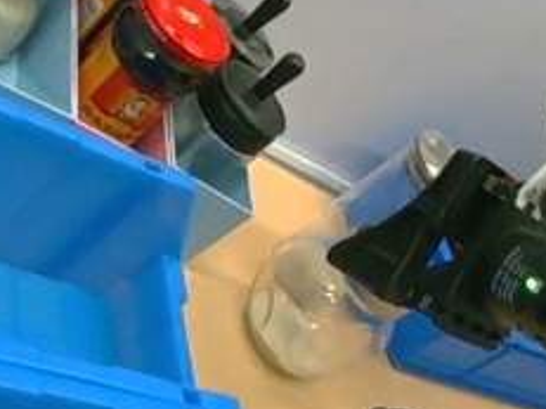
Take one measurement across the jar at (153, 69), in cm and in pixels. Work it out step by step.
Actual size ≈ 5.8 cm
Edge pixels: (109, 25), (179, 95)
Apparent size = √((179 − 109)² + (95 − 25)²) = 99 px
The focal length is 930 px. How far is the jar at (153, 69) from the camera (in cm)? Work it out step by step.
Depth = focal length × actual size ÷ apparent size = 930 × 5.8 ÷ 99 = 54.5 cm
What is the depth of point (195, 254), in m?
0.65
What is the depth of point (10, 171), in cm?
47.7
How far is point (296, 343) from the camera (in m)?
0.66
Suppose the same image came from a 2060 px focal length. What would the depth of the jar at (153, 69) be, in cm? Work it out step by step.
Depth = focal length × actual size ÷ apparent size = 2060 × 5.8 ÷ 99 = 120.7 cm
